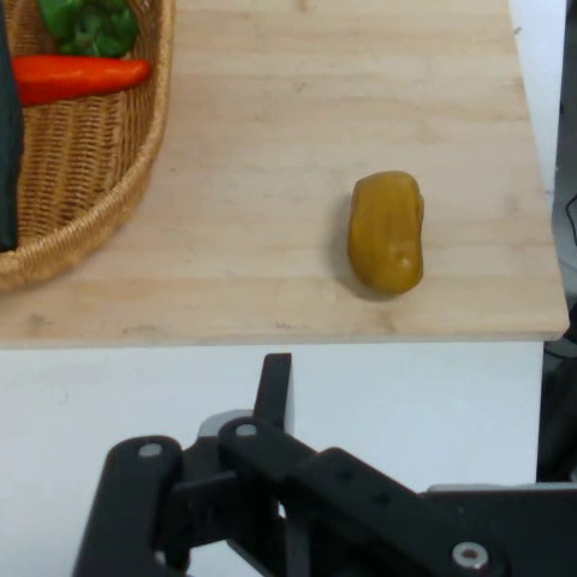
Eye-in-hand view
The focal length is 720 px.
<question>How long is the potato near 385,232? (in mm) Roughly is fine. Format: JSON</question>
<answer>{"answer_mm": 90}</answer>
<question>Pick the nearer of the potato near 385,232 and the board near 308,144. Format: JSON</question>
<answer>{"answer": "potato"}</answer>
<question>The potato near 385,232 less wide than 30 mm? Format: JSON</question>
<answer>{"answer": false}</answer>
